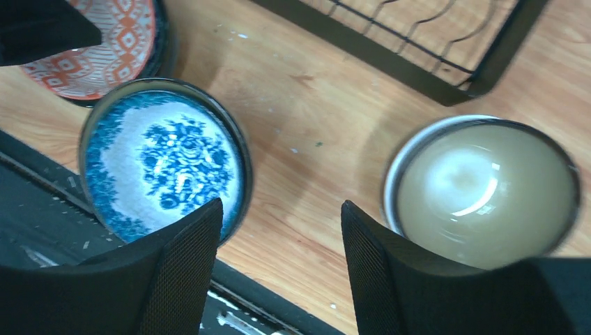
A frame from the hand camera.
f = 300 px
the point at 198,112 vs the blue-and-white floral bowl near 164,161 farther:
The blue-and-white floral bowl near 164,161
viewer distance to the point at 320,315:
0.308 m
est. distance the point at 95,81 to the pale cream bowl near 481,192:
0.332 m
